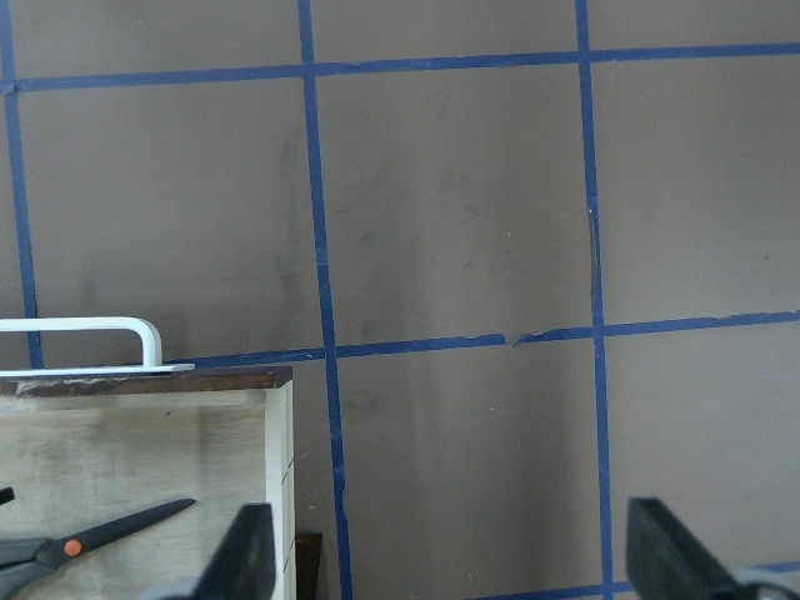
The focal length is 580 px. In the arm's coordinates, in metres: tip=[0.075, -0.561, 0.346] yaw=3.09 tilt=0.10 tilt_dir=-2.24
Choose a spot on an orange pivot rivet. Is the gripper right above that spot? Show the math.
Orange pivot rivet: pixel (73, 546)
Where the gripper would land: (393, 363)
Gap right in the image: about -0.212 m
Gap up in the image: about -0.098 m
Image right, in the arm's axes = (cos(yaw), sin(yaw)) = (cos(3.09), sin(3.09)) = (-0.999, 0.052)
Image up, in the arm's axes = (-sin(yaw), cos(yaw)) = (-0.052, -0.999)
Move = gap right * image right + gap up * image up = -0.212 * (-0.999, 0.052) + (-0.098) * (-0.052, -0.999) = (0.217, 0.087) m
New position = tip + move = (0.075, -0.561) + (0.217, 0.087) = (0.292, -0.474) m
Length of the move = sqrt(0.217^2 + 0.087^2) = 0.234 m
Lined up (within 0.02 m)? 0.234 >= 0.02, so no
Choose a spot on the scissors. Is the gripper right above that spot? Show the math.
Scissors: pixel (31, 559)
Where the gripper would land: (393, 363)
Gap right in the image: about -0.238 m
Gap up in the image: about -0.105 m
Image right, in the arm's axes = (cos(yaw), sin(yaw)) = (cos(3.09), sin(3.09)) = (-0.999, 0.052)
Image up, in the arm's axes = (-sin(yaw), cos(yaw)) = (-0.052, -0.999)
Move = gap right * image right + gap up * image up = -0.238 * (-0.999, 0.052) + (-0.105) * (-0.052, -0.999) = (0.243, 0.093) m
New position = tip + move = (0.075, -0.561) + (0.243, 0.093) = (0.318, -0.468) m
Length of the move = sqrt(0.243^2 + 0.093^2) = 0.260 m
Lined up (within 0.02 m)? 0.260 >= 0.02, so no
